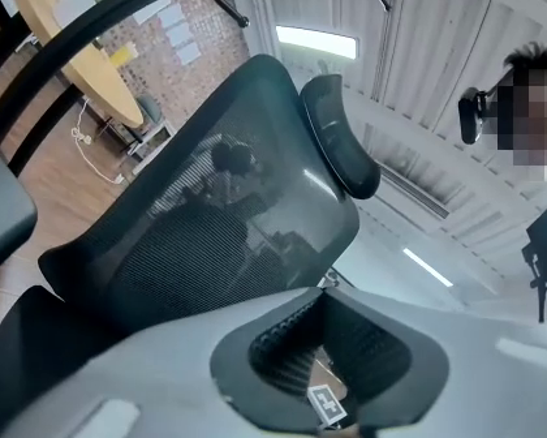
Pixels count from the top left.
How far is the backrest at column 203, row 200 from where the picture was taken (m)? 0.294 m.
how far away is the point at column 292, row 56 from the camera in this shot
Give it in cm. 235.0 cm.
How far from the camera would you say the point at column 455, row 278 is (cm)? 272.0 cm.
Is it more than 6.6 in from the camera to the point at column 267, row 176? Yes.
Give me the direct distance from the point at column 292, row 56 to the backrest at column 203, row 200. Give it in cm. 317.1 cm.
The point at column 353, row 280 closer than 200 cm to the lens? No.
